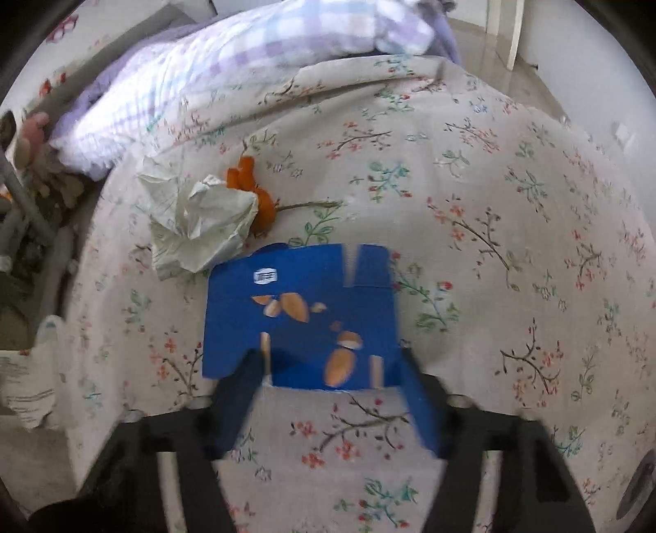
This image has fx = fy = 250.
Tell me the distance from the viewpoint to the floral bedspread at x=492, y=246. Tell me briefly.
Depth: 14 cm.
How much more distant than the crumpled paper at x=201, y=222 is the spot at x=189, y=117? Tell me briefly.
About 9 cm further away.
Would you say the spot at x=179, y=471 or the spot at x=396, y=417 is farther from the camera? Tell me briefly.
It would be the spot at x=396, y=417.
